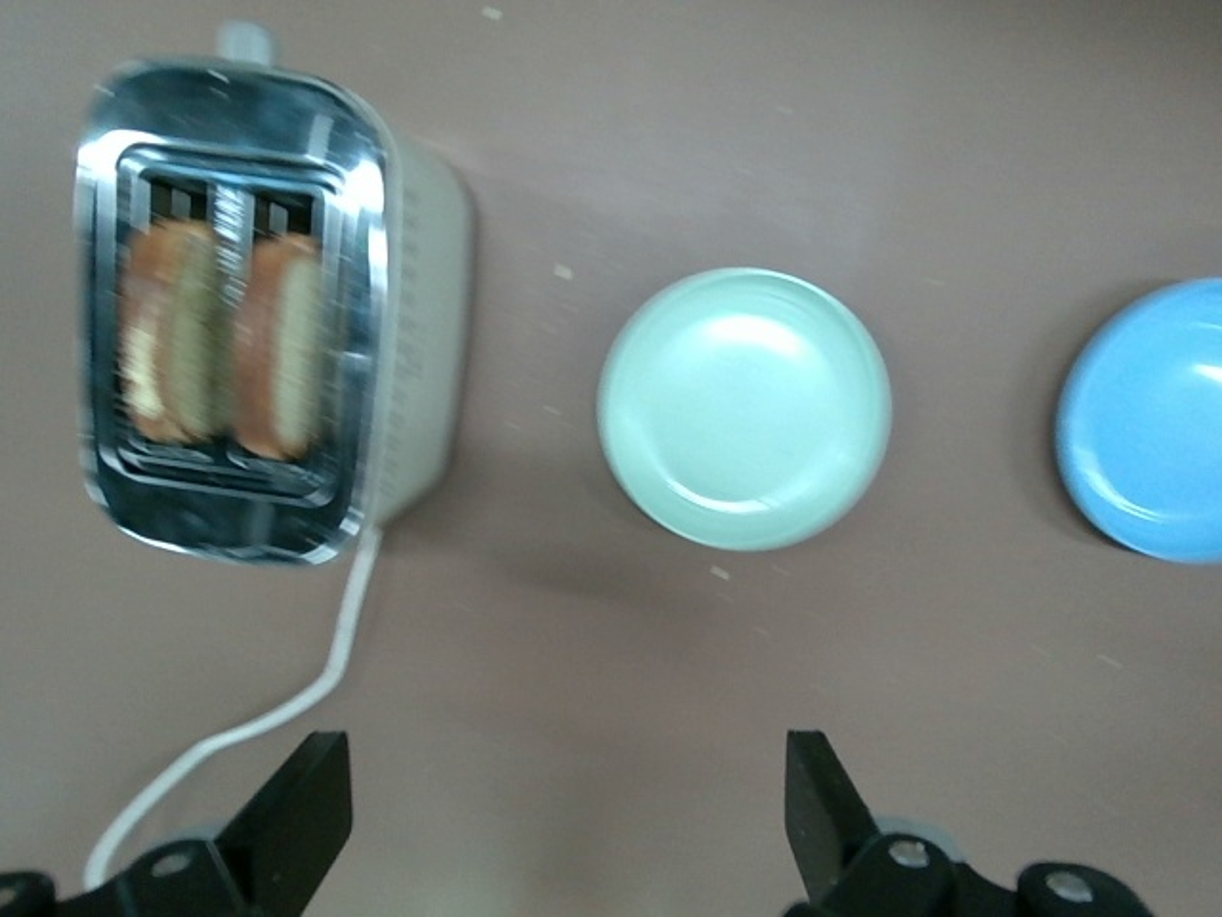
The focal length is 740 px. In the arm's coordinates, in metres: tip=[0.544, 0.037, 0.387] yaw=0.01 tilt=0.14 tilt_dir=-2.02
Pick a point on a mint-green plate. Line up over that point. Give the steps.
Mint-green plate: at (745, 396)
Going straight down, the gripper lands at: (636, 438)
Offset right in the image ≈ 0.079 m
Offset up in the image ≈ 0.029 m
Image right, in the arm's axes = (cos(yaw), sin(yaw)) = (cos(0.01), sin(0.01)) = (1.000, 0.010)
Image up, in the arm's axes = (-sin(yaw), cos(yaw)) = (-0.010, 1.000)
Move = offset right × image right + offset up × image up = 0.079 × (1.000, 0.010) + 0.029 × (-0.010, 1.000) = (0.079, 0.030) m
Goal = tip + move = (0.544, 0.037) + (0.079, 0.030) = (0.623, 0.067) m
Distance to move = √(0.079² + 0.030²) = 0.085 m
Lined up before the move (within 0.02 m)? 0.085 ≥ 0.02, so no
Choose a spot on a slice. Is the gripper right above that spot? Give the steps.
Slice: at (277, 333)
Going straight down, the gripper lands at: (636, 438)
Offset right in the image ≈ -0.150 m
Offset up in the image ≈ 0.087 m
Image right, in the arm's axes = (cos(yaw), sin(yaw)) = (cos(0.01), sin(0.01)) = (1.000, 0.010)
Image up, in the arm's axes = (-sin(yaw), cos(yaw)) = (-0.010, 1.000)
Move = offset right × image right + offset up × image up = -0.150 × (1.000, 0.010) + 0.087 × (-0.010, 1.000) = (-0.151, 0.085) m
Goal = tip + move = (0.544, 0.037) + (-0.151, 0.085) = (0.393, 0.122) m
Distance to move = √((-0.151)² + 0.085²) = 0.173 m
Lined up (within 0.02 m)? 0.173 ≥ 0.02, so no
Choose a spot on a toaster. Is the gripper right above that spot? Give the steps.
Toaster: at (239, 144)
Going straight down, the gripper lands at: (636, 438)
Offset right in the image ≈ -0.178 m
Offset up in the image ≈ 0.174 m
Image right, in the arm's axes = (cos(yaw), sin(yaw)) = (cos(0.01), sin(0.01)) = (1.000, 0.010)
Image up, in the arm's axes = (-sin(yaw), cos(yaw)) = (-0.010, 1.000)
Move = offset right × image right + offset up × image up = -0.178 × (1.000, 0.010) + 0.174 × (-0.010, 1.000) = (-0.180, 0.172) m
Goal = tip + move = (0.544, 0.037) + (-0.180, 0.172) = (0.364, 0.209) m
Distance to move = √((-0.180)² + 0.172²) = 0.249 m
Lined up (within 0.02 m)? 0.249 ≥ 0.02, so no
